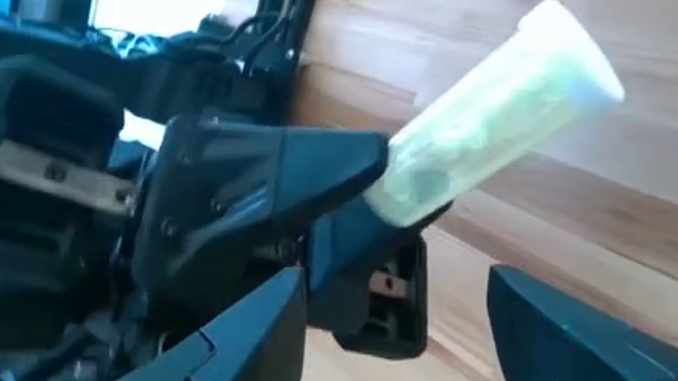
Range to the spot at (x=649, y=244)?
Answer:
314 millimetres.
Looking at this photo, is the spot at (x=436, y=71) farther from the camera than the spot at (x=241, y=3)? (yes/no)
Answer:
No.
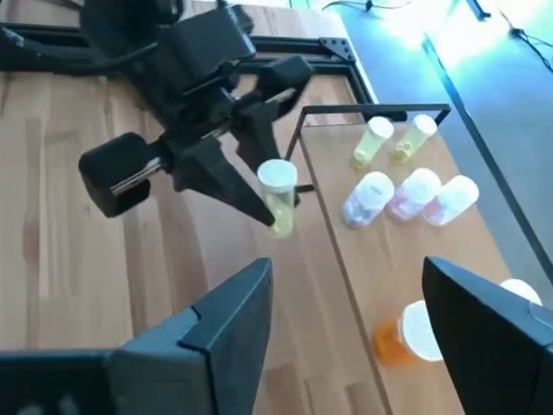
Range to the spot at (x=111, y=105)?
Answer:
566 millimetres.
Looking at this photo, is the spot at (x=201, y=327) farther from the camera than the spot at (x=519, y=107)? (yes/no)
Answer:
No.
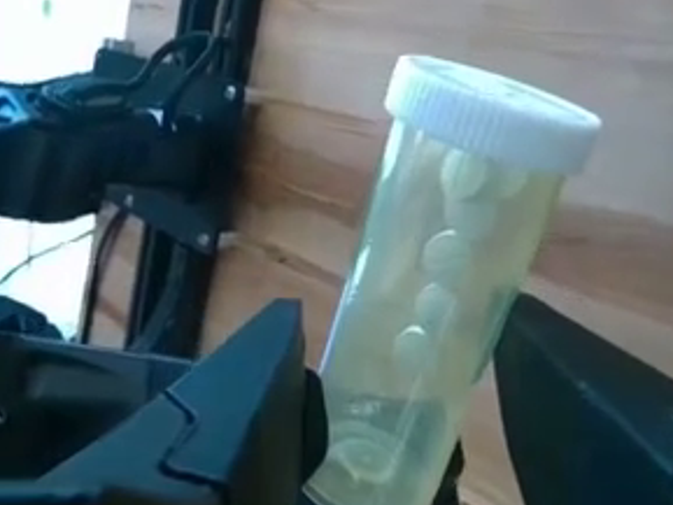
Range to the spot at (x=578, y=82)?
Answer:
363 millimetres.
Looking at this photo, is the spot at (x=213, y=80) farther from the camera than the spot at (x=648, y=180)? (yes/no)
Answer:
Yes.
